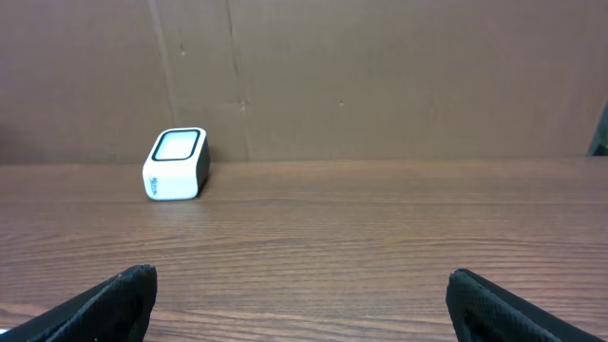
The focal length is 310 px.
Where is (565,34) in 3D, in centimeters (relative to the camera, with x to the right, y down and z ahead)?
(43.4, -22.2, 50.2)

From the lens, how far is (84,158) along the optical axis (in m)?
0.70

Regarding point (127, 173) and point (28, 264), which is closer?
point (28, 264)

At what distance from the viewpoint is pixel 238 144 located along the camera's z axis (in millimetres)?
646

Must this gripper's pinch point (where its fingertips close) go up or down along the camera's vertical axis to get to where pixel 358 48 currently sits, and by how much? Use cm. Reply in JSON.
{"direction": "up", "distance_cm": 24.9}

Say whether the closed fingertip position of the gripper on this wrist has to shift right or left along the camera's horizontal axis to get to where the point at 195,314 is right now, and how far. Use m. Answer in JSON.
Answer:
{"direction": "left", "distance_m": 0.106}

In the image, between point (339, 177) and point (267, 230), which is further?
point (339, 177)

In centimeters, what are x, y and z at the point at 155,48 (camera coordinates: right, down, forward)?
(-27.7, -22.9, 58.1)

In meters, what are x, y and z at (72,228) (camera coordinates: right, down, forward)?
(-0.343, 0.088, 0.458)

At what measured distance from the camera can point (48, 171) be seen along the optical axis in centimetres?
66.2

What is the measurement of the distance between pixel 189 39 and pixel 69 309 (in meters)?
0.59

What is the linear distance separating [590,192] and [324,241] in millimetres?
430

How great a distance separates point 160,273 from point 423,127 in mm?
504

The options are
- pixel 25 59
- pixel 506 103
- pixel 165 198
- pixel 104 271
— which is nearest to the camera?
pixel 104 271

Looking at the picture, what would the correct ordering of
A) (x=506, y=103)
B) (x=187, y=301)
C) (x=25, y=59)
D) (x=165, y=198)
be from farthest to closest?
(x=25, y=59) > (x=506, y=103) > (x=165, y=198) > (x=187, y=301)

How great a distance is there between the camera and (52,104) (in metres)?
0.66

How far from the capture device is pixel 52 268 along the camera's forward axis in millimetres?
379

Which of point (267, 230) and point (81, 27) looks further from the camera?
point (81, 27)

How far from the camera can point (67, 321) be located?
0.203 feet

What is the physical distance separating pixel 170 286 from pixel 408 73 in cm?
50.1

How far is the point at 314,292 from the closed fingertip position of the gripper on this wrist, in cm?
24.9

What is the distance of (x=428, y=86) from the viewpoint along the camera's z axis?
0.56 metres

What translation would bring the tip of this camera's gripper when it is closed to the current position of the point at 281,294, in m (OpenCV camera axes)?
(-0.020, 0.097, 0.229)

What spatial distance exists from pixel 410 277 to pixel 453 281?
26.9cm

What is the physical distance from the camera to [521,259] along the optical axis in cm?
35.1

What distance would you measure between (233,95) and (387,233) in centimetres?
38.9

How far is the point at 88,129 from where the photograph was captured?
0.67 m
